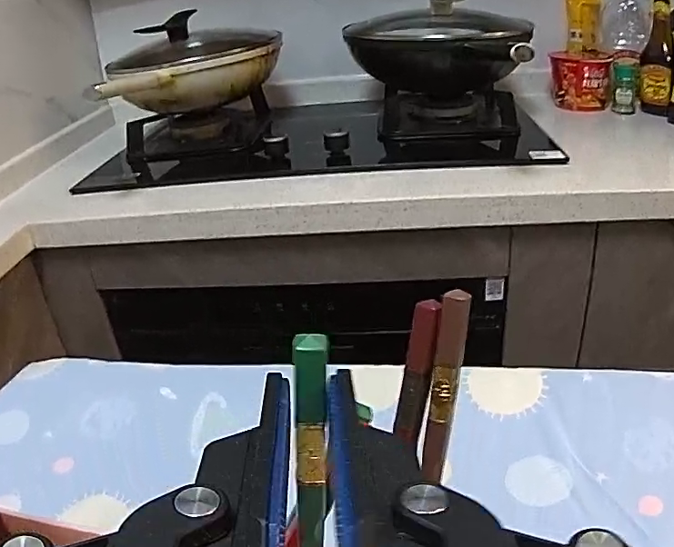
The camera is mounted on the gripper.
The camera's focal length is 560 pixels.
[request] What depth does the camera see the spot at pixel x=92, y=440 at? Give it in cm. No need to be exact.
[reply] 43
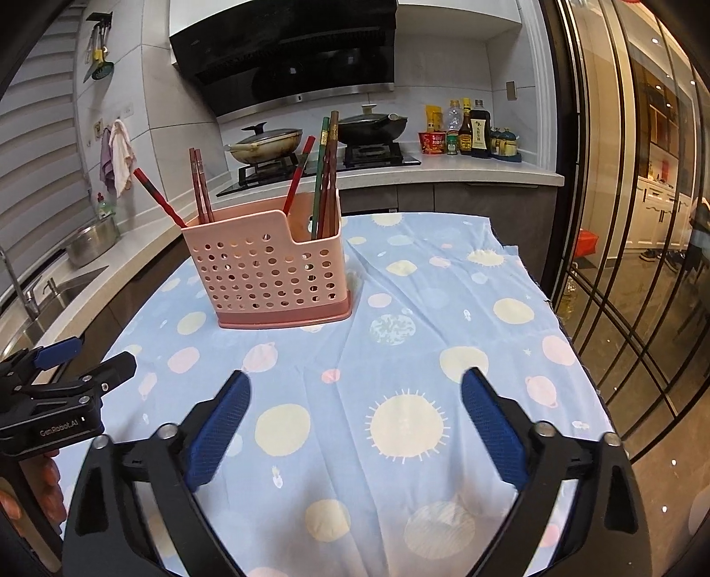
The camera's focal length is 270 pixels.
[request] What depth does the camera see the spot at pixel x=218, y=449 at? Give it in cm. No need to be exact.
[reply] 7
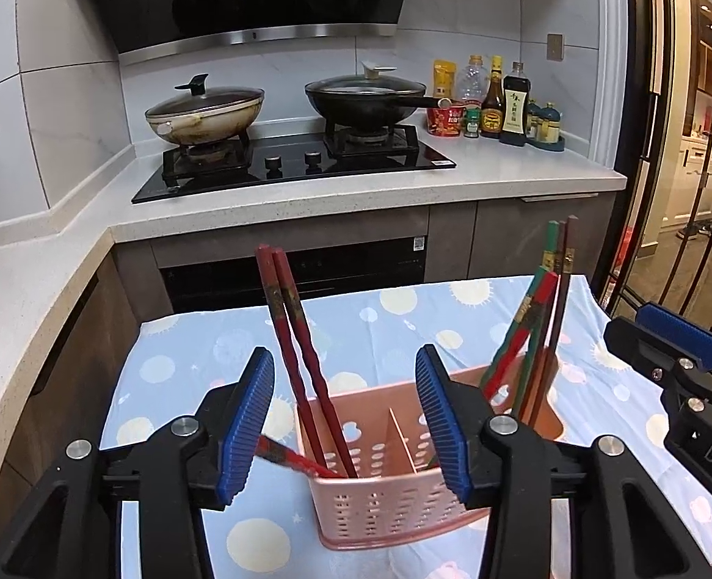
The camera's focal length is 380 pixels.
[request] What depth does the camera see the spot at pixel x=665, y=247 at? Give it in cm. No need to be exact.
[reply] 212
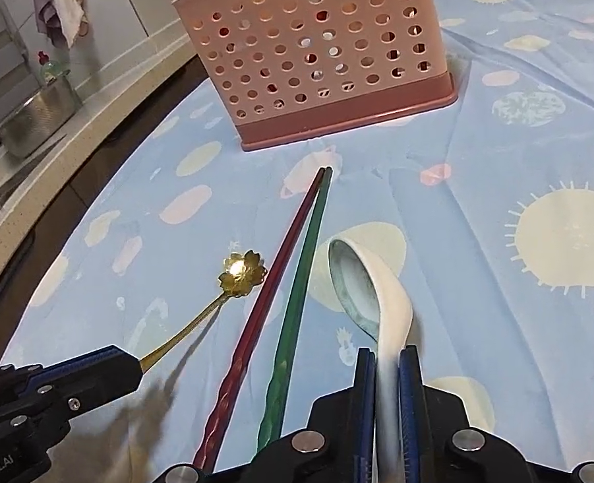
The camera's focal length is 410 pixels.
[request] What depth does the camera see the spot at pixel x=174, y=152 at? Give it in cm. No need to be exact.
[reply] 43
